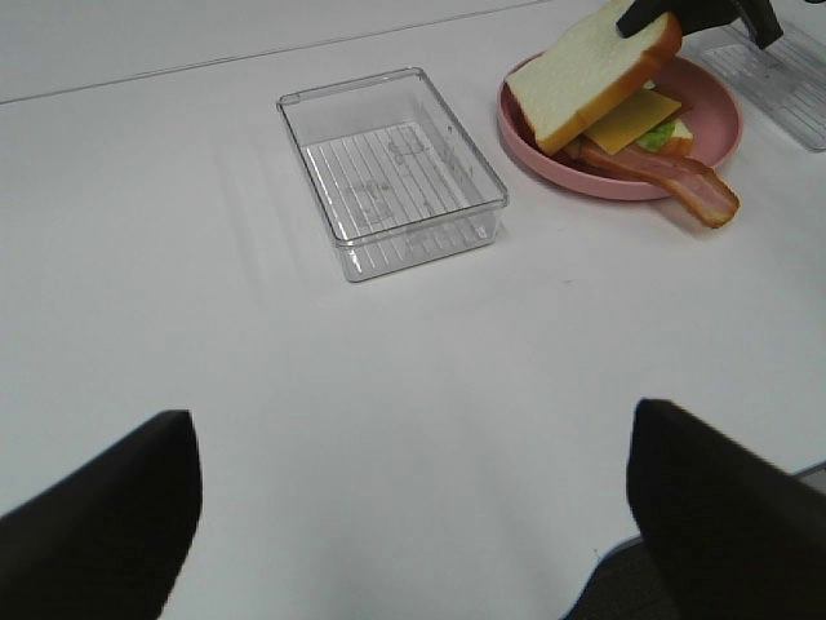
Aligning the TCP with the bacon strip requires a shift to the right.
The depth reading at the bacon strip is 49.2 cm.
